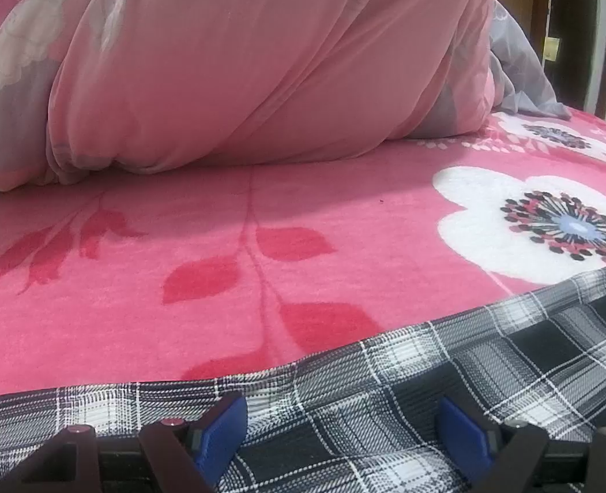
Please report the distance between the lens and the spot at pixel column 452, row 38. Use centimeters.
38.2
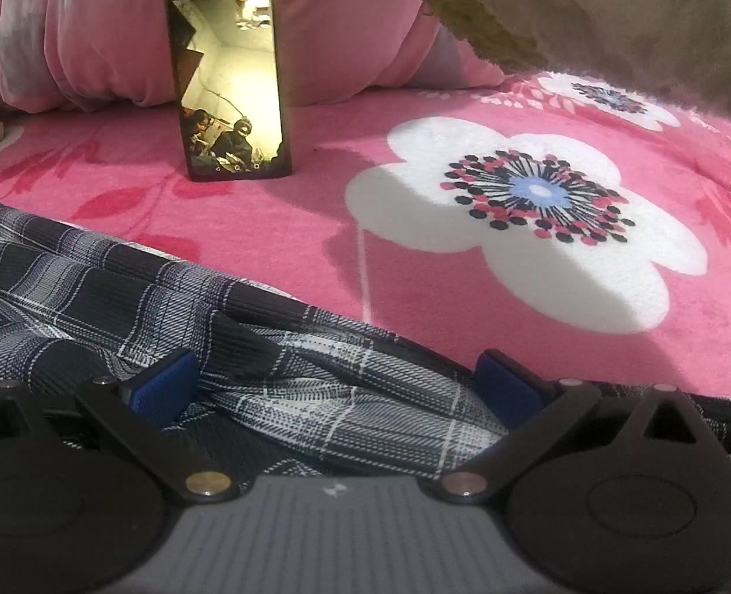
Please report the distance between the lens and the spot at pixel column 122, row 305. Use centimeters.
14.8
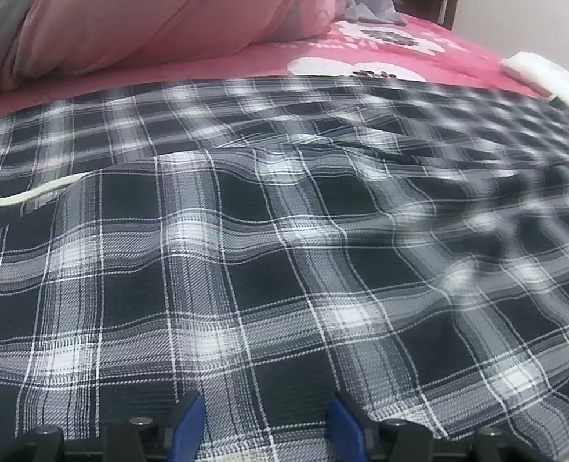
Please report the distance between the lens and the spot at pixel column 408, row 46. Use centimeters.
74.8
